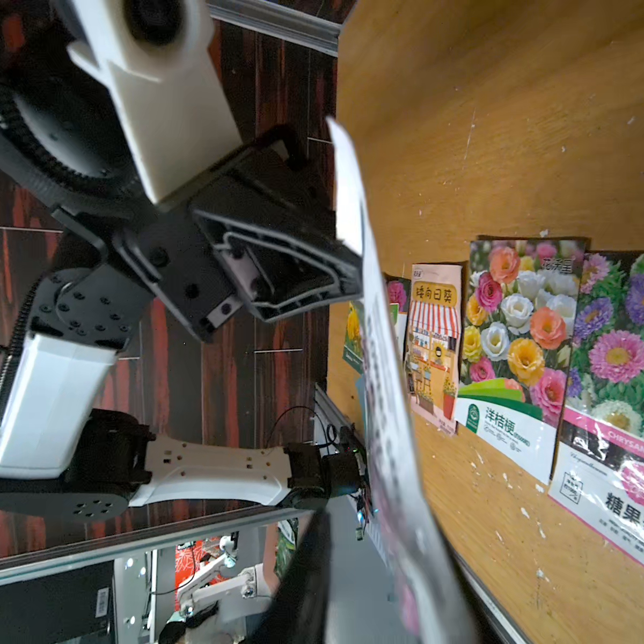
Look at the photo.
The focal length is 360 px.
Suppose two grippers wait at opposite side edges of the image. Which one, right or left, has the longer reach to the seed packet at (x=525, y=273)?
=> Left
In a top-bottom mirrored copy of this photo, which side shows the seed packet at (x=525, y=273), right or left?
=> Right
